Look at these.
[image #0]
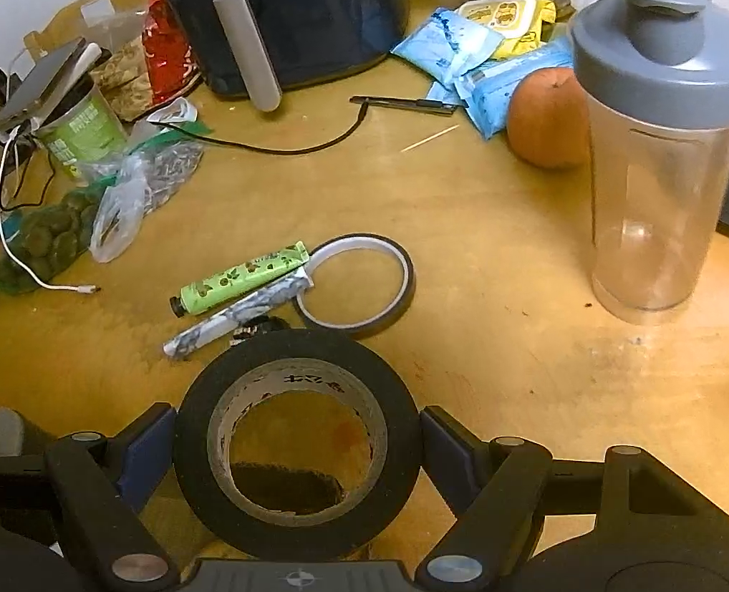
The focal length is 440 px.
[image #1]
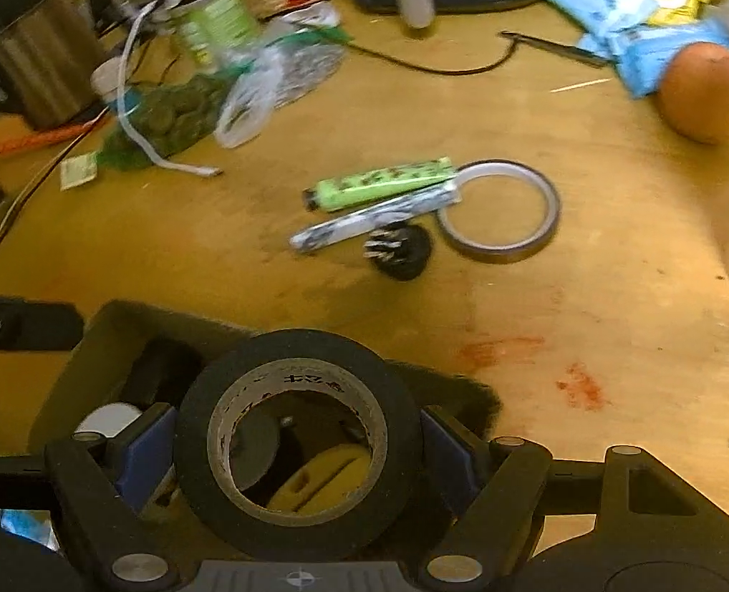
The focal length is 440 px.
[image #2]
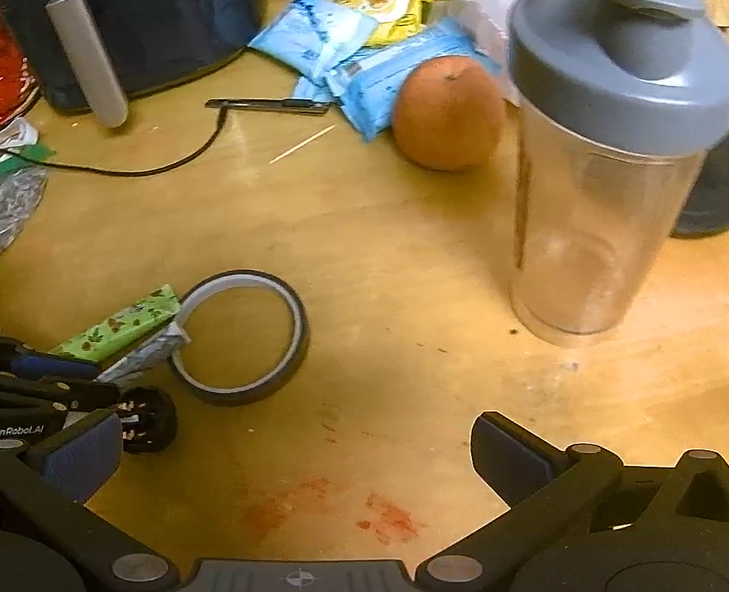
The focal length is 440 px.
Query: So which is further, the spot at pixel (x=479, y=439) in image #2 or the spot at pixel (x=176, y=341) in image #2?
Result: spot at pixel (x=176, y=341) in image #2
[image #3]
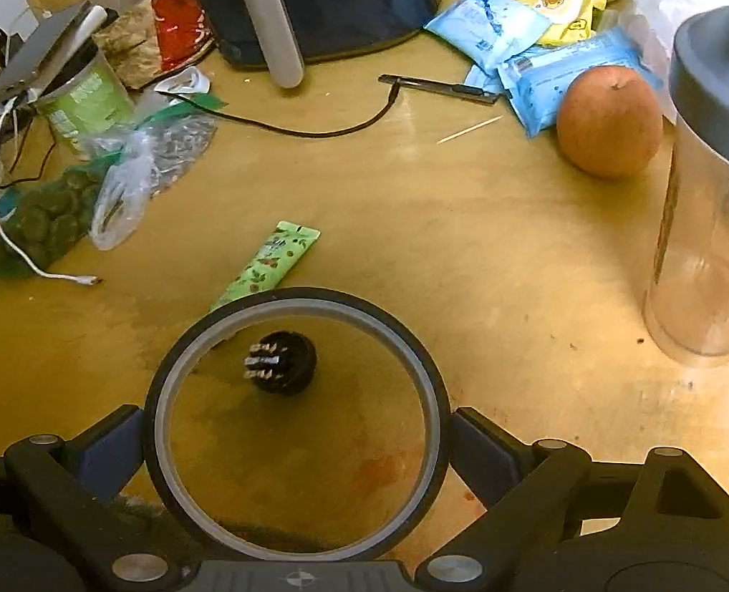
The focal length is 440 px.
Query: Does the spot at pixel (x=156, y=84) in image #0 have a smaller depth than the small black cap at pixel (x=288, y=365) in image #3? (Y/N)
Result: N
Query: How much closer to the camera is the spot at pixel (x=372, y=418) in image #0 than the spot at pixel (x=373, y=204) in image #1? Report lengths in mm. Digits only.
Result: 154
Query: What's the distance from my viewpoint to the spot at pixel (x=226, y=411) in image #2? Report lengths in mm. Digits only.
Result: 208
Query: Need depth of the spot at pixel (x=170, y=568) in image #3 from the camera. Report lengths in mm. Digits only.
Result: 52
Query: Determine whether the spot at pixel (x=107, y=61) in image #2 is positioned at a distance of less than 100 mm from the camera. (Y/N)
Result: N
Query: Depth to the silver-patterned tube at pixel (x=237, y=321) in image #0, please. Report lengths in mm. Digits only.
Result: 262
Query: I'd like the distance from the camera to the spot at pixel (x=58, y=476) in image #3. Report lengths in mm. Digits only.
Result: 68
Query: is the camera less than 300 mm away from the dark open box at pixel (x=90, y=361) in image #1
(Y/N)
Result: Y
